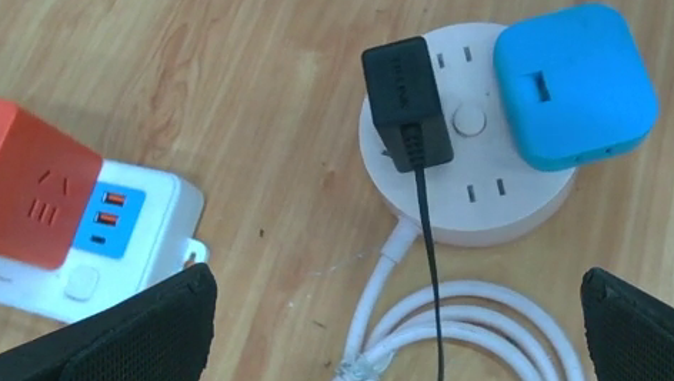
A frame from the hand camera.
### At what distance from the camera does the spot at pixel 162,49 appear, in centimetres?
Roughly 36.4 centimetres from the viewpoint.

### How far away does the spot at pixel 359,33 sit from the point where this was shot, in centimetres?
Close to 33.2 centimetres.

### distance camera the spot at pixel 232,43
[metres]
Depth: 0.352 metres.

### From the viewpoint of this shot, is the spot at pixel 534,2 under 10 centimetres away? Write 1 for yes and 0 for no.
0

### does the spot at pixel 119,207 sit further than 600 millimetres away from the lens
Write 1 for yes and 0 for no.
0

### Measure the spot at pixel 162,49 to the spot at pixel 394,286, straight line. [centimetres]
Just about 19.4 centimetres.

